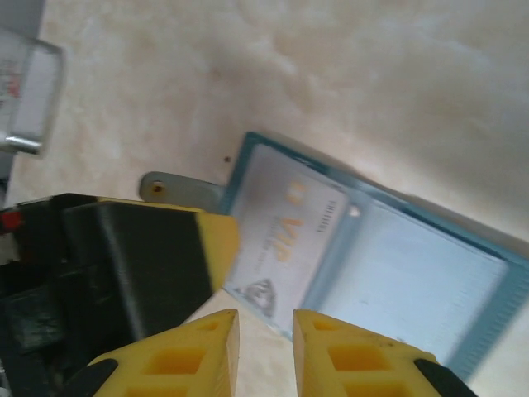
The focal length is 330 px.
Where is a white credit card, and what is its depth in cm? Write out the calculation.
Position in the image: (287, 208)
Edge pixels: (244, 299), (305, 166)
Span in the image = sqrt((305 - 244)**2 + (299 - 166)**2) = 146 px
Real span ~ 8.9 cm
Distance = focal length * real span / span in the image = 330 * 8.9 / 146 = 20.1 cm
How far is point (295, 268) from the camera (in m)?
0.180
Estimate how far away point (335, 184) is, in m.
0.173
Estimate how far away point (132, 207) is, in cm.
11.5
